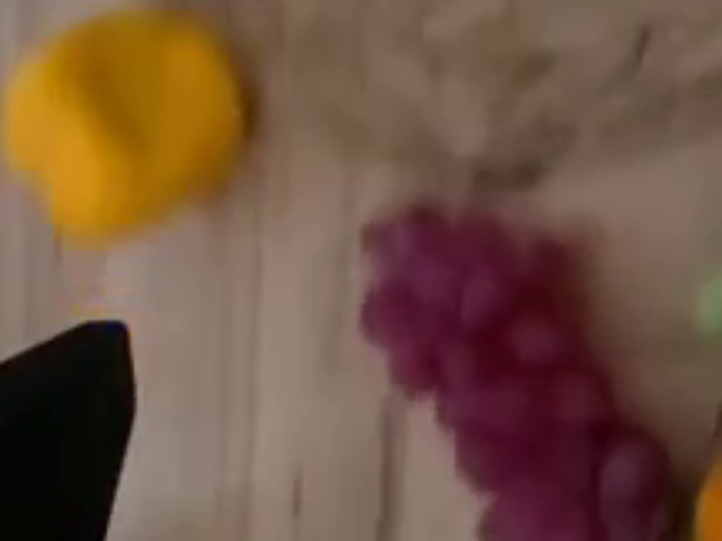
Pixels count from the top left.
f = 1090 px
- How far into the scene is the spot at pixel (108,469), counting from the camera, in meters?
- Its depth is about 0.105m.
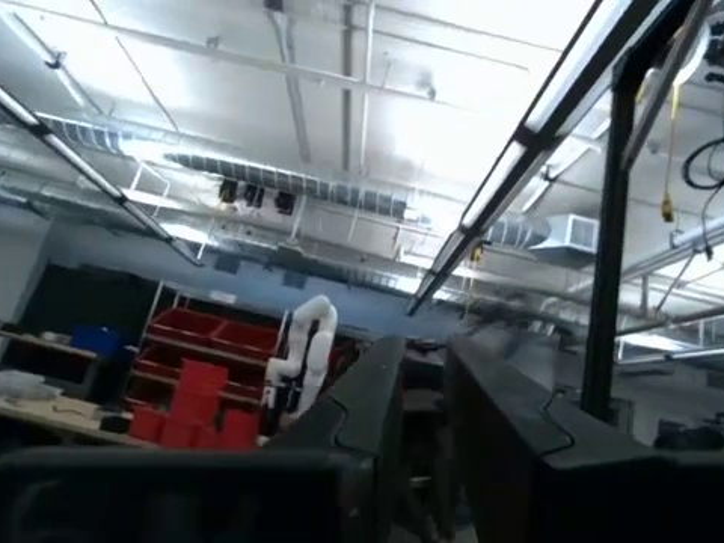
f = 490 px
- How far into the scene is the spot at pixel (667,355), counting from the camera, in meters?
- Its depth is about 4.641m.
